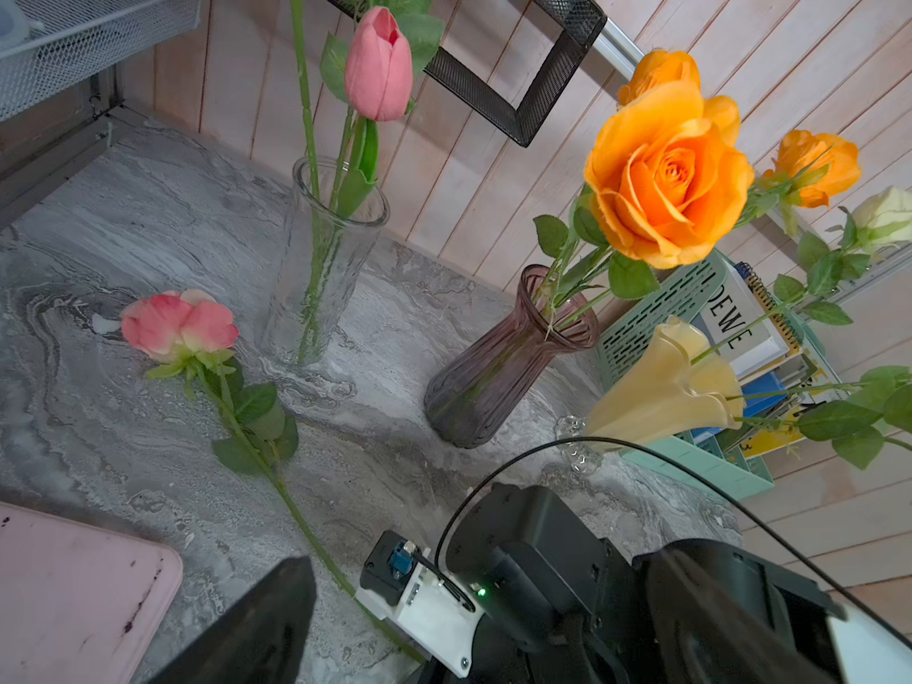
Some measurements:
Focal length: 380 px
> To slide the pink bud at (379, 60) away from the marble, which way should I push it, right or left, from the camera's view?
Right
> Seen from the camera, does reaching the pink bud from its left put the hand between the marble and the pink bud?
Yes
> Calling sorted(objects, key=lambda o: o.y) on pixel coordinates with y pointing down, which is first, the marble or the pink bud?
The pink bud
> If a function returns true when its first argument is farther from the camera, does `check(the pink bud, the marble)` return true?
No
